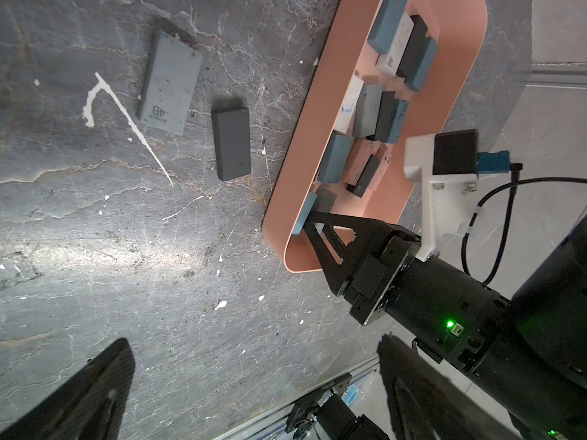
1. What's the straight-line gap from fingertip to the dark eraser near 232,143? Roughly is fine. Reply in plain English.
The gap from the gripper tips to the dark eraser near 232,143 is around 125 millimetres.
2. find the forward offset of the flat grey eraser near 170,79 from the fingertips along the tool axis
Roughly is fine. Reply in plain English.
Counting only the direction the gripper points, the flat grey eraser near 170,79 is ahead of the jaw tips by 90 millimetres.
3. From where the fingers are now, what move reaches the storage box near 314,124? Give all three directions. Roughly is fine. Reply in plain English.
Along the gripper's own axes, the storage box is offset from the fingertips by 44 millimetres to the right, 56 millimetres up and 137 millimetres forward.
4. Need the left-right offset of the flat grey eraser near 170,79 wrt the fingertips. Roughly is fine. Reply in plain English.
To line the gripper up with the flat grey eraser near 170,79, it needs to move 46 millimetres to the left.
